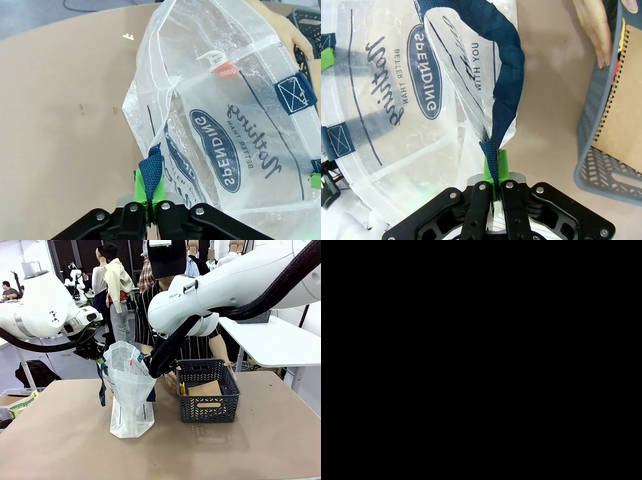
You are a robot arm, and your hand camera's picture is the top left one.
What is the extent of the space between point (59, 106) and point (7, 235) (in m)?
0.292

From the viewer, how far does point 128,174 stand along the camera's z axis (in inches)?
14.41

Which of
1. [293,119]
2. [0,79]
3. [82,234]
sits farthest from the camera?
[0,79]

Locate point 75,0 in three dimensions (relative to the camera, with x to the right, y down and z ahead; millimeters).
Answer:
(-556, -791, 1208)

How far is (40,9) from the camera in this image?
3.836ft

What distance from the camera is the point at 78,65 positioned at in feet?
1.179

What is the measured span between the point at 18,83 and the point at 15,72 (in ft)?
0.070

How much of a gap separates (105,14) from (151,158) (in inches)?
13.43

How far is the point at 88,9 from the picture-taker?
121.8cm

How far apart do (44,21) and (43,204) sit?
1269mm

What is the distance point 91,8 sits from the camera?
1222 millimetres

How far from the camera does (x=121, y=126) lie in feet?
1.207

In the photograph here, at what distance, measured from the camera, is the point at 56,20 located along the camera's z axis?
1183 millimetres

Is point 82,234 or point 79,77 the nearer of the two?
point 82,234

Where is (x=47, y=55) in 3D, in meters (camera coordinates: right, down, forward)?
(-0.206, -0.120, 0.349)

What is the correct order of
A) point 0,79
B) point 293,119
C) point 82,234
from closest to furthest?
point 82,234, point 293,119, point 0,79

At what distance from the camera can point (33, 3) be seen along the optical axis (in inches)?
45.75

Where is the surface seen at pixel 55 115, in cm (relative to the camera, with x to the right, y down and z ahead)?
(-18.3, -1.0, 34.9)

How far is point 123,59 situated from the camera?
0.373 metres

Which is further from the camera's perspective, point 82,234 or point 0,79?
point 0,79

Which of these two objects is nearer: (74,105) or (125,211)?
(125,211)

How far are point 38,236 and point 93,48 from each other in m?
0.372

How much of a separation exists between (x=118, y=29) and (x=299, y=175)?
375mm
